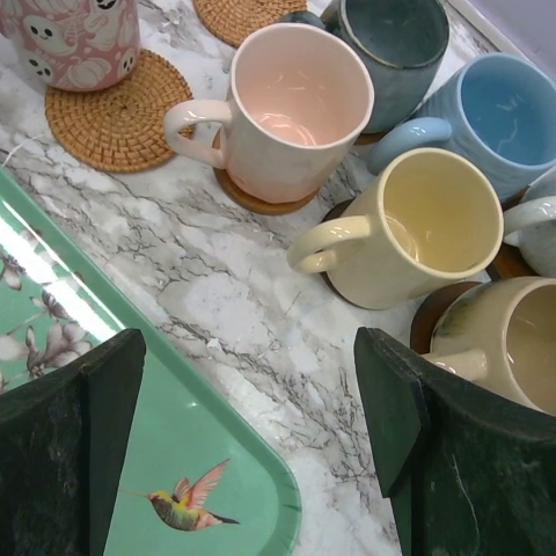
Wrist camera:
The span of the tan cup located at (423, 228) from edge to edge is 7 cm.
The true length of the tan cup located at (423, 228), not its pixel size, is 12 cm.
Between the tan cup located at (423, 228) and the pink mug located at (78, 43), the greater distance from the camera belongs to the tan cup.
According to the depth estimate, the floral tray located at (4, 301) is 29 cm from the camera.
